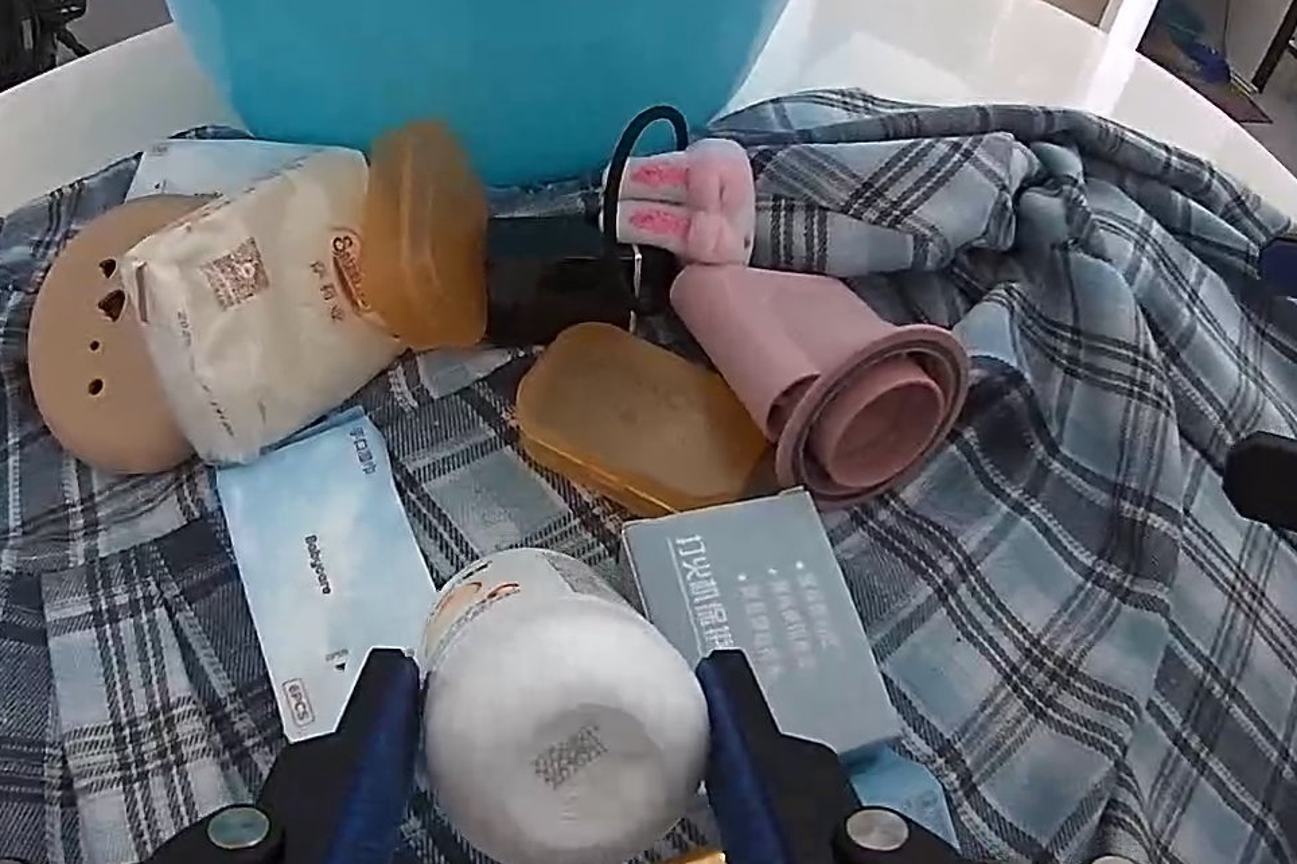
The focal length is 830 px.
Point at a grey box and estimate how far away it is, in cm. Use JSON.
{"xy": [760, 613], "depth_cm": 17.3}
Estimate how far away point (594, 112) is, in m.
0.23
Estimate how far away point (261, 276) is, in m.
0.18
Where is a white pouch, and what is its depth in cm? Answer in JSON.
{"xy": [246, 330], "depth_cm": 17.6}
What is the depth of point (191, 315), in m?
0.17
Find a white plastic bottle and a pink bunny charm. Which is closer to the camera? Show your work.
White plastic bottle: pixel (565, 734), depth ≈ 10.0 cm
Pink bunny charm: pixel (693, 202), depth ≈ 21.0 cm
Comparison: 10.0 < 21.0
Closer to the camera: white plastic bottle
